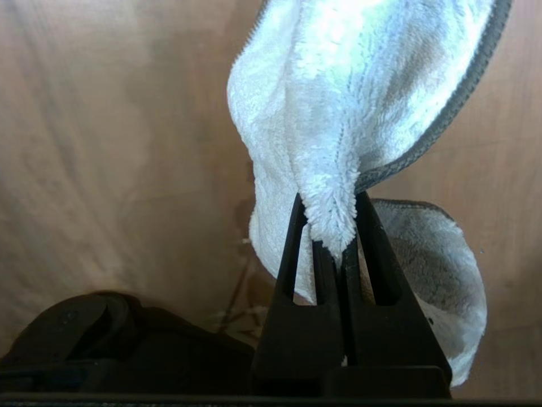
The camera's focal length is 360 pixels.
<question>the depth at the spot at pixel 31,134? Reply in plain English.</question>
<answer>In camera coordinates, the spot at pixel 31,134 has a depth of 47.5 cm.</answer>
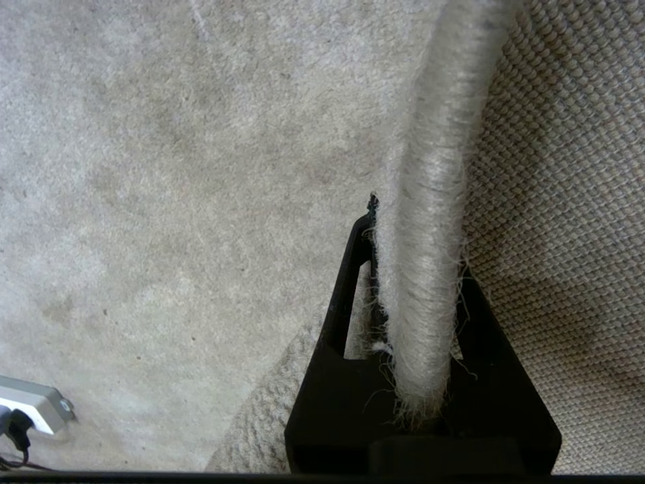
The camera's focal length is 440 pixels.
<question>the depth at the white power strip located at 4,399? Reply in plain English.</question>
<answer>In camera coordinates, the white power strip located at 4,399 has a depth of 56.5 cm.</answer>
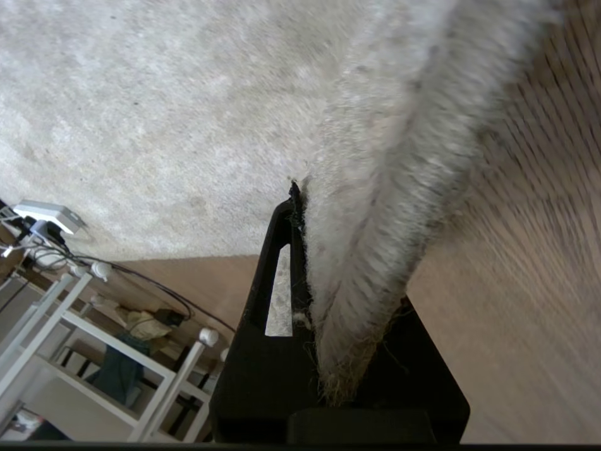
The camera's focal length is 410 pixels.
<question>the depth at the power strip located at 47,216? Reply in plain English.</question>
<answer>In camera coordinates, the power strip located at 47,216 has a depth of 77.3 cm.</answer>
